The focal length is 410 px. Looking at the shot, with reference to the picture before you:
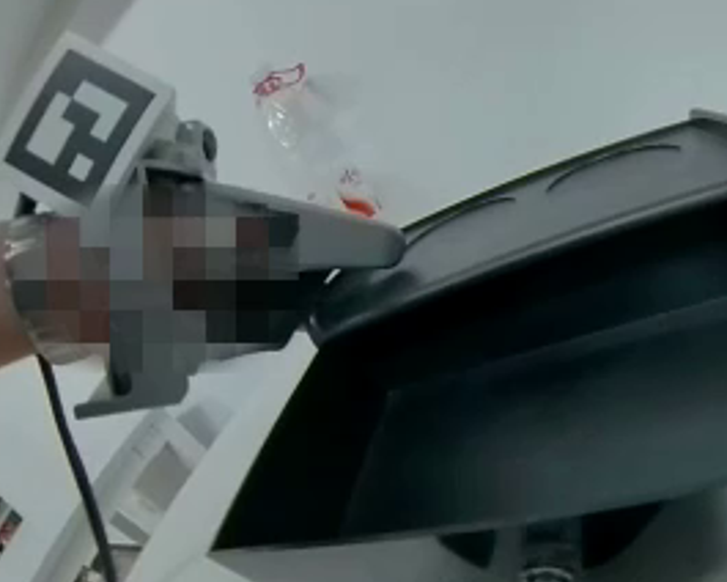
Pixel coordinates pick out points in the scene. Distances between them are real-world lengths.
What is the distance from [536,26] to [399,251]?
376mm

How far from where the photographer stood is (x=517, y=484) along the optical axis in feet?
0.438

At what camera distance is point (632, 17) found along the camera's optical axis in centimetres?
37.2

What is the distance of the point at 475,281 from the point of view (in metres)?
0.167

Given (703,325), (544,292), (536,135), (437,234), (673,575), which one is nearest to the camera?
(673,575)

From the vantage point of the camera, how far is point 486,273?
0.165m

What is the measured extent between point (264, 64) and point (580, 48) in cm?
36.3

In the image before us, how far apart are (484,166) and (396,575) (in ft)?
1.658

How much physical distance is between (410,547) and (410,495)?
0.222 feet

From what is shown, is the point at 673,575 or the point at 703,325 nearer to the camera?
the point at 673,575

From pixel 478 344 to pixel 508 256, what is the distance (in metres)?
0.054

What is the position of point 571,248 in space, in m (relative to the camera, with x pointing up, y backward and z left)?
(0.020, -0.150, -0.079)

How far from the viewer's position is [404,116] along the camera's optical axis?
53.9cm

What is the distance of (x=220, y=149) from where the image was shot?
670 mm

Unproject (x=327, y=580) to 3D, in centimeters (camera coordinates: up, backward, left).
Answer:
(-8.9, -11.7, 1.8)

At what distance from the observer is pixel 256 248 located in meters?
0.195

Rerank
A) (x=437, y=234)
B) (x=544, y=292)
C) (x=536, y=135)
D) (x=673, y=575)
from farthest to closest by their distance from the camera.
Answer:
(x=536, y=135) > (x=437, y=234) > (x=544, y=292) > (x=673, y=575)

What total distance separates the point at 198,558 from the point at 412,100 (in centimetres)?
51.7

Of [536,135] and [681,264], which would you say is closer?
[681,264]

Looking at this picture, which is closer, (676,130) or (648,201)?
(648,201)

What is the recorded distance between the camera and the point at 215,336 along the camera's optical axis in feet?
0.646

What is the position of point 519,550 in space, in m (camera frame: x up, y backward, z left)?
(-0.063, -0.083, -0.035)

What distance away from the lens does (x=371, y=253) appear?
8.73 inches
